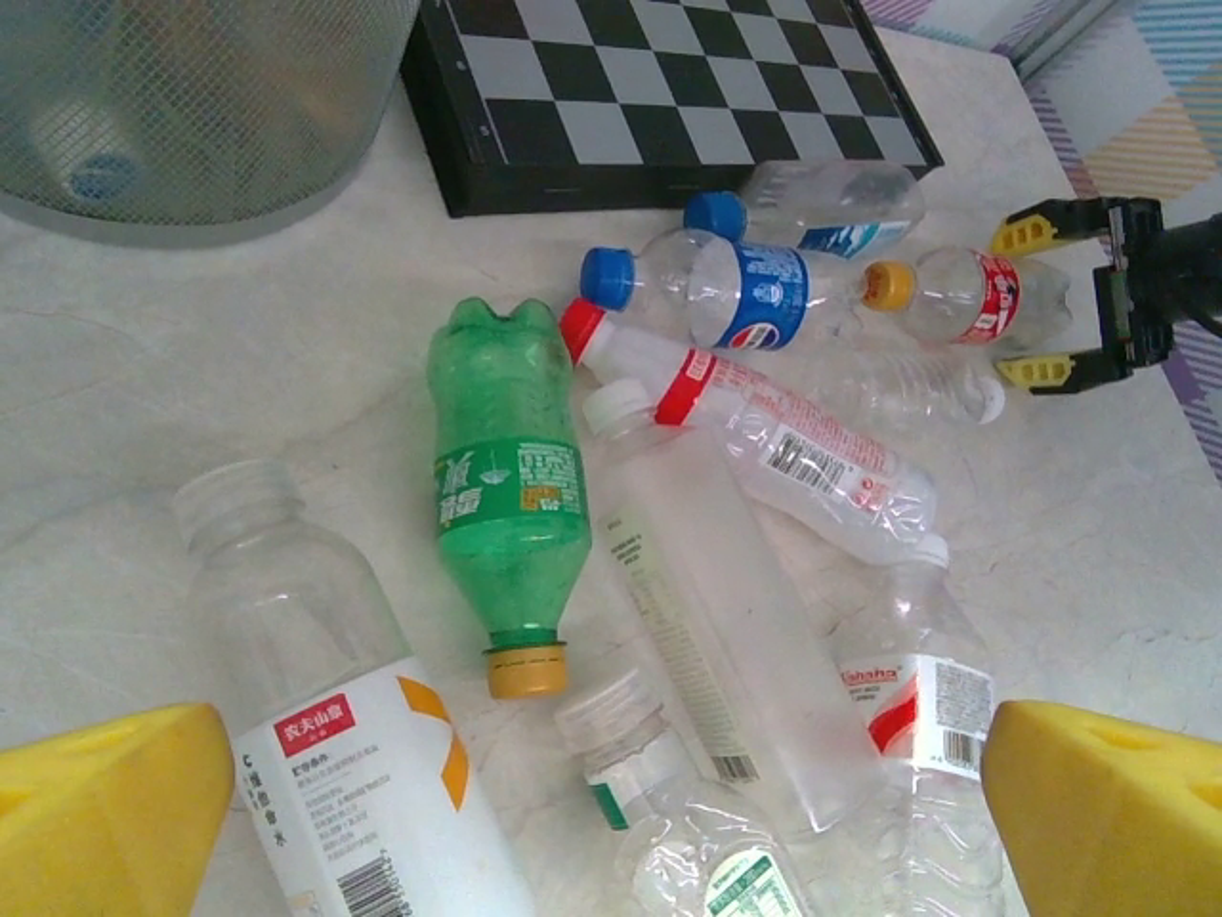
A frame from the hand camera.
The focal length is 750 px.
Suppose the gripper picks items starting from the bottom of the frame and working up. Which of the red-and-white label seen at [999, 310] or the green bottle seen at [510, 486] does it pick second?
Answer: the red-and-white label
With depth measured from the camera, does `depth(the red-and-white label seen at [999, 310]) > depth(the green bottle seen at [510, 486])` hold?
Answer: yes
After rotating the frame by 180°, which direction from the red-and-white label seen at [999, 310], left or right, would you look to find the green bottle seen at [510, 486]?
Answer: right
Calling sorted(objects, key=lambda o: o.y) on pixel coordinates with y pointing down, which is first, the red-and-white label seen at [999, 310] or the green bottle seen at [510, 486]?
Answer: the red-and-white label
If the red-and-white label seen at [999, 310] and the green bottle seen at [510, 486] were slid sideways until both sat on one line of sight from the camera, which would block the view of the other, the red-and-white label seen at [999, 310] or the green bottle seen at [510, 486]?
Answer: the green bottle
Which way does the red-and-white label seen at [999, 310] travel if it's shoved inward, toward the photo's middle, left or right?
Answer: left
